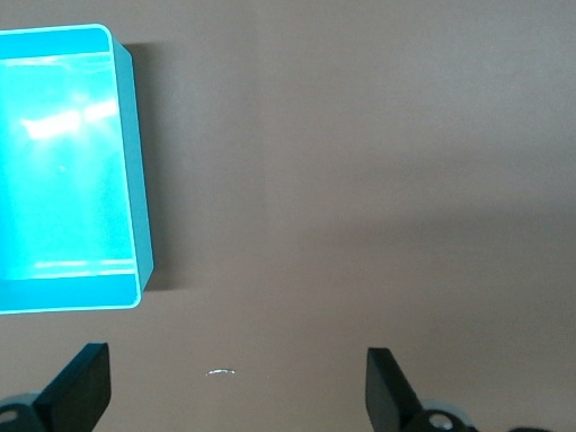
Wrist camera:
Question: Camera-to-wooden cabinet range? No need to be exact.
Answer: Not in this picture

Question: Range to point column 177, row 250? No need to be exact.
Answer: 60 cm

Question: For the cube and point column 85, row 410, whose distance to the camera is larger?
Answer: Cube not found

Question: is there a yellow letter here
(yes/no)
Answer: No

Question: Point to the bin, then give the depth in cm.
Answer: column 136, row 156, 55 cm

